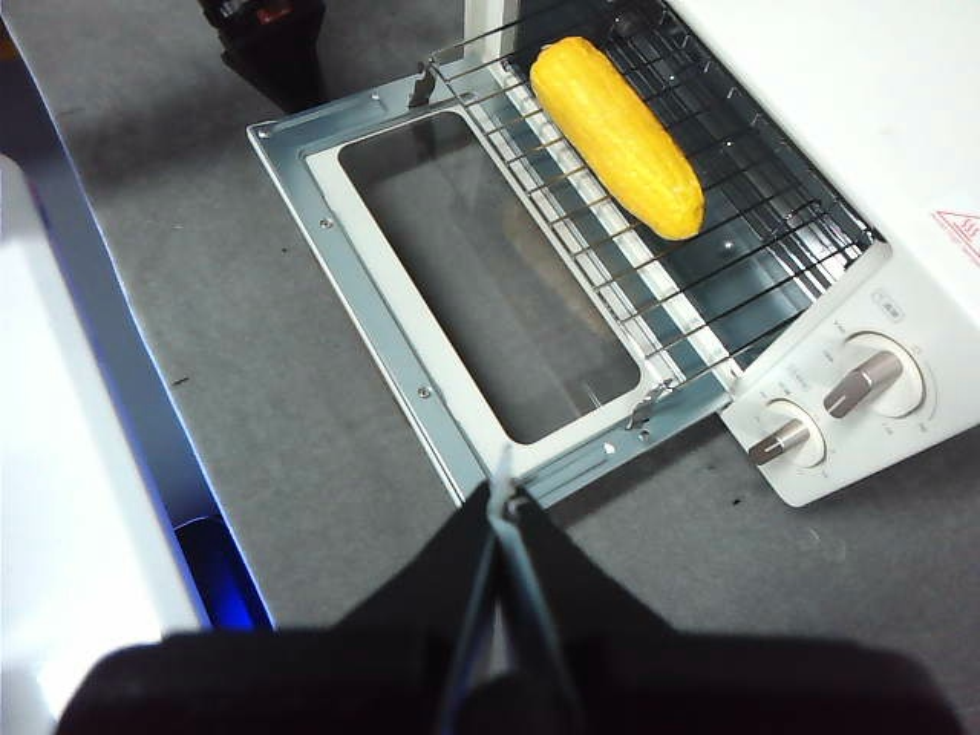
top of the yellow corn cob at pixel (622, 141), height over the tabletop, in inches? 4.8
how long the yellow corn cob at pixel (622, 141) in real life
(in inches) 5.0
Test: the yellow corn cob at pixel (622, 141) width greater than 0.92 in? Yes
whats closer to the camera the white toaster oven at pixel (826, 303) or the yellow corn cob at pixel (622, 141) white toaster oven
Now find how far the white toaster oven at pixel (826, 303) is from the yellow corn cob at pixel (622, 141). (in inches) 5.4
